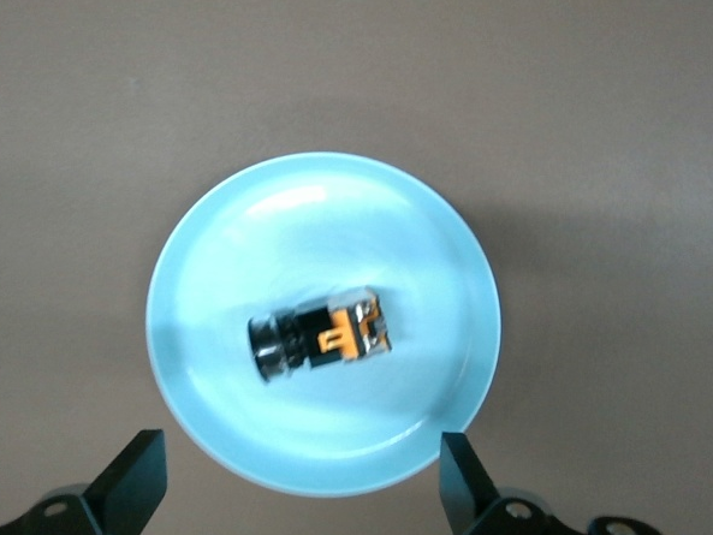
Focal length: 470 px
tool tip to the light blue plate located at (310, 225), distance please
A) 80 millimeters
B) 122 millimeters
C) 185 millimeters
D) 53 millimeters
B)
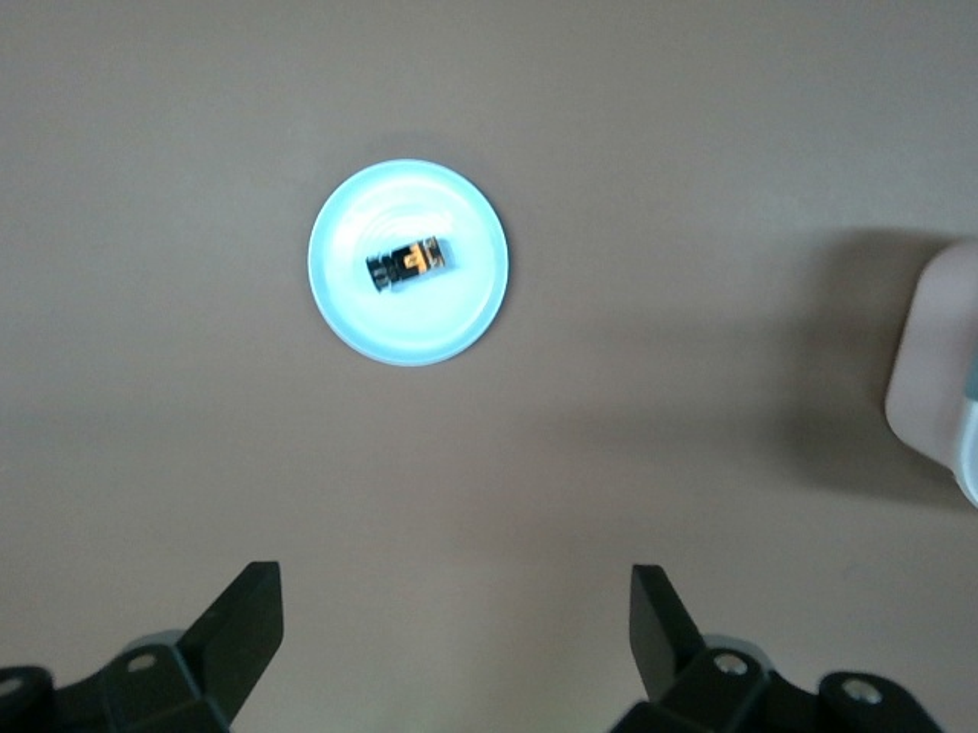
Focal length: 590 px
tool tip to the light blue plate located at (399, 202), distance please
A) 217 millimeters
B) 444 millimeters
B)
